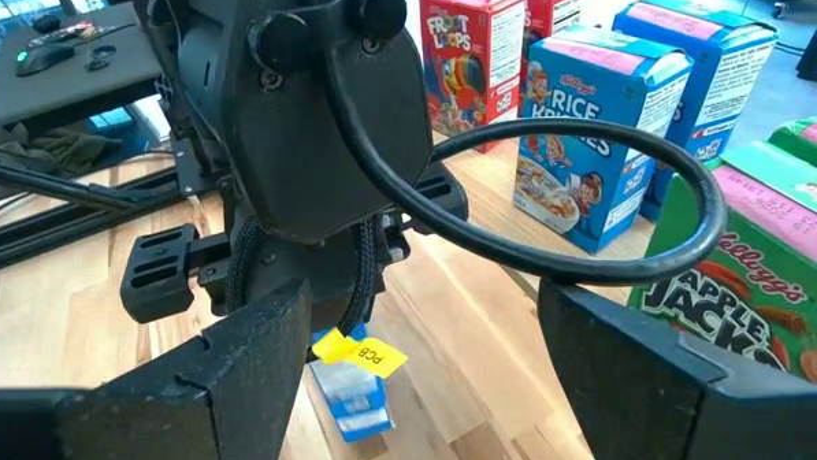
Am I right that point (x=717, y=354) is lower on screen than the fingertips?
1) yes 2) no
1

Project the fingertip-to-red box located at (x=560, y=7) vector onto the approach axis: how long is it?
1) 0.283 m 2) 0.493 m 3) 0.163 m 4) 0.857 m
1

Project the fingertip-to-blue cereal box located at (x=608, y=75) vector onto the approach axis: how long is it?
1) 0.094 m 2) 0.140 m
2

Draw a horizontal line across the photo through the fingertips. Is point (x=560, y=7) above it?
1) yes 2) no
1

